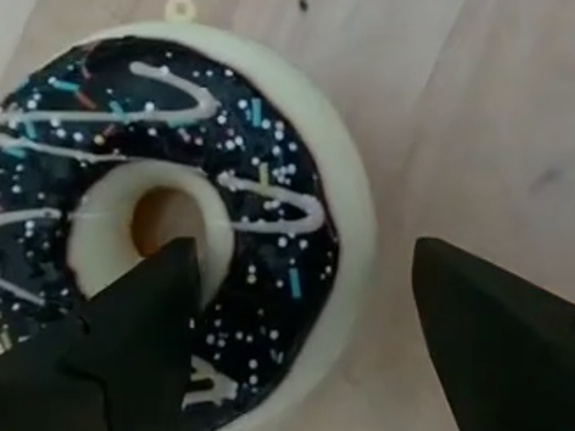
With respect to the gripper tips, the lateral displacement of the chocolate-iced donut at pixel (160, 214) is 29 millimetres left.
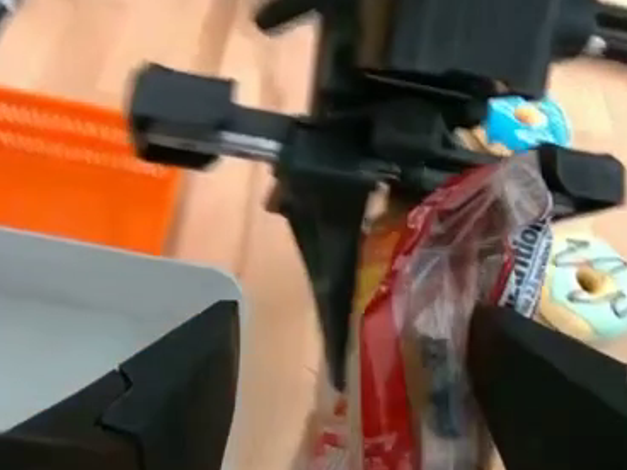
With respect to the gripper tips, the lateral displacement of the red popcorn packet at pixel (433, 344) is 15 millimetres right.
